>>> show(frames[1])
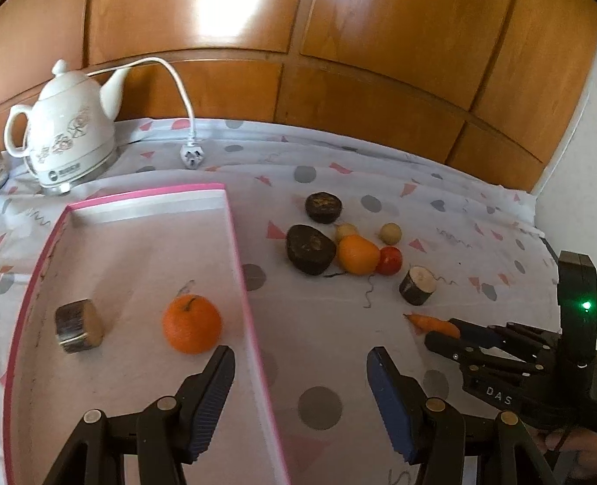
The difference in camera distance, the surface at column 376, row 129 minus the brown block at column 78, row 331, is 36 cm.
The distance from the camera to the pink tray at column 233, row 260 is 21 cm.
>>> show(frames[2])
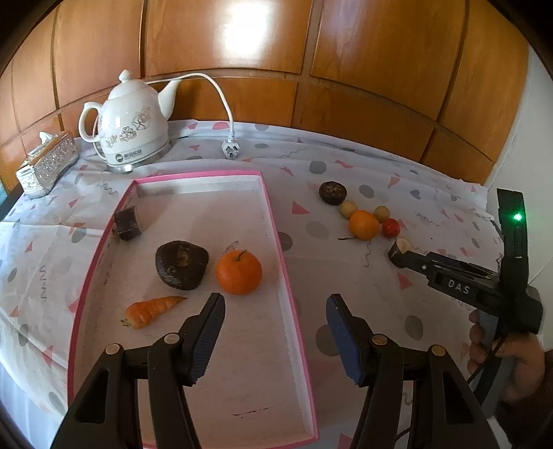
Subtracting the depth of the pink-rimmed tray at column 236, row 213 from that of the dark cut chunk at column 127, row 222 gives -7 cm.
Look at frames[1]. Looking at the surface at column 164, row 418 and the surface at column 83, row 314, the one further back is the surface at column 83, row 314.
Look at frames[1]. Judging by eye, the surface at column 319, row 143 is 46 cm from the camera.
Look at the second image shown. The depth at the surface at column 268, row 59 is 33 cm.
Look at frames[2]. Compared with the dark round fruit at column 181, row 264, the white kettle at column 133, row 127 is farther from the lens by 10 cm.
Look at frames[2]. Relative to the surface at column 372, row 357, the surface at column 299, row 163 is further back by 28 cm.
